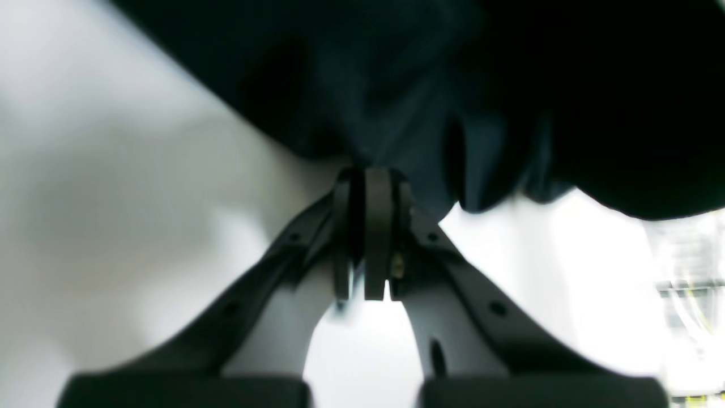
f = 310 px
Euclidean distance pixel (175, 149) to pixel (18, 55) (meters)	0.053
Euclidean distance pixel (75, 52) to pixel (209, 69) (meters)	0.045
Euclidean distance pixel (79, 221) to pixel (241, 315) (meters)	0.083
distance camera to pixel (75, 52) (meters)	0.109
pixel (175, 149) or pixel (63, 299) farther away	pixel (175, 149)
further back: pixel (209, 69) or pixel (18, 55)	pixel (209, 69)
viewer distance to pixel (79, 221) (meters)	0.101
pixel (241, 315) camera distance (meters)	0.060
